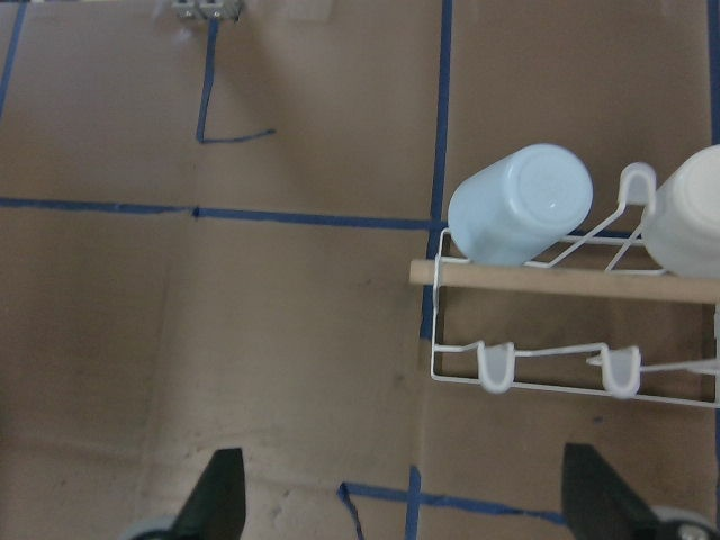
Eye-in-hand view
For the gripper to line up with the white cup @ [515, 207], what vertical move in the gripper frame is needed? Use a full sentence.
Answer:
Viewed through the wrist-mounted camera, the white cup @ [515, 207] is displaced vertically from the gripper's boresight by 7.8 cm up.
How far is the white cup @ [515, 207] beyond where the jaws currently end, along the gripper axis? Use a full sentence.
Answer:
Only counting the approach direction, the white cup @ [515, 207] is forward of the fingertip plane by 15.4 cm.
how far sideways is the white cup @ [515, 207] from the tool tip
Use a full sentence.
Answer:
To be in line with the white cup @ [515, 207], the fingertips should slide 7.7 cm right.
